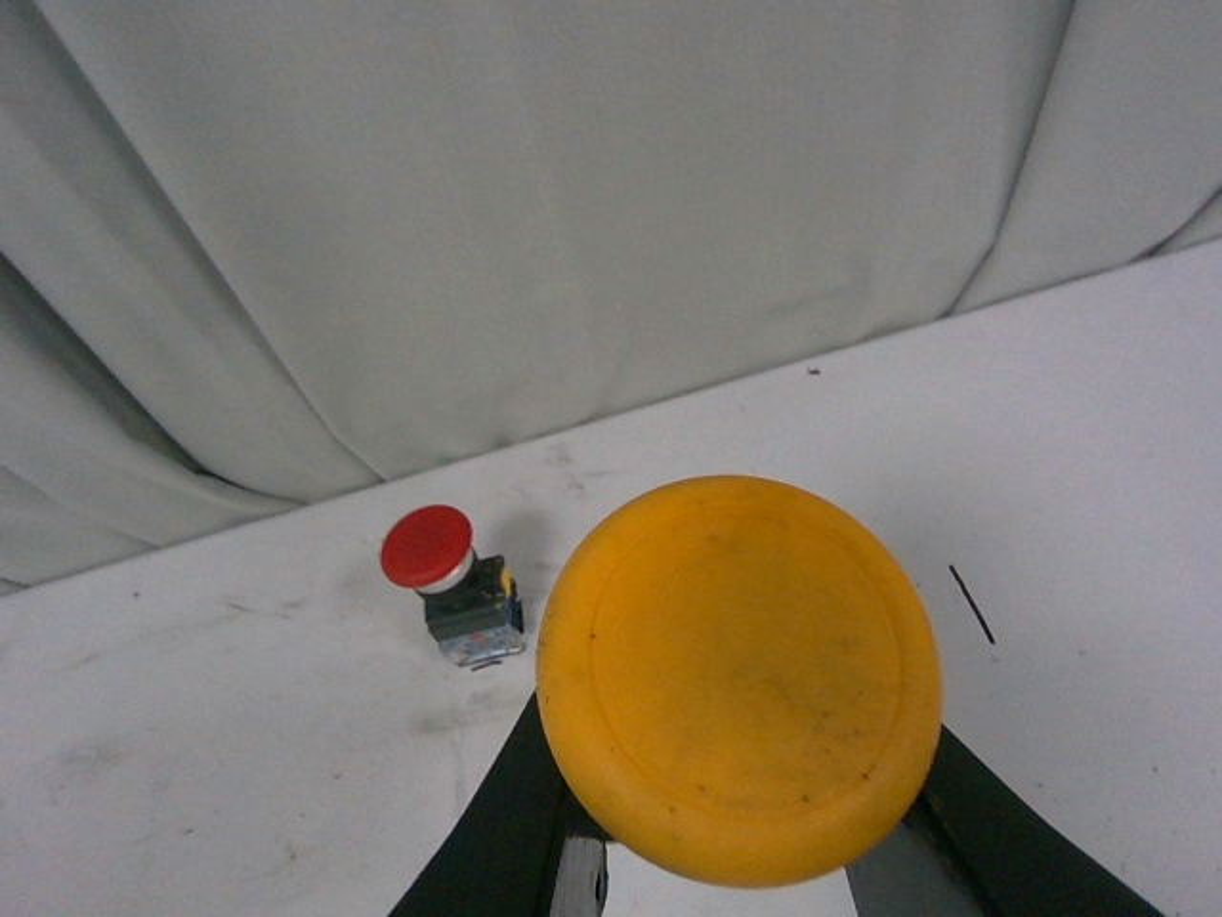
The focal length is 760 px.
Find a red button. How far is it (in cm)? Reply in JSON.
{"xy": [426, 543], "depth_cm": 29.7}
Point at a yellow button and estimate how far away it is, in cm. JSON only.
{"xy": [739, 682], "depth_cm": 6.5}
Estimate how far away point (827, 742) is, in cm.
6.3
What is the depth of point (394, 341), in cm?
34.1
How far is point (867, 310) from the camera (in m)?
0.390
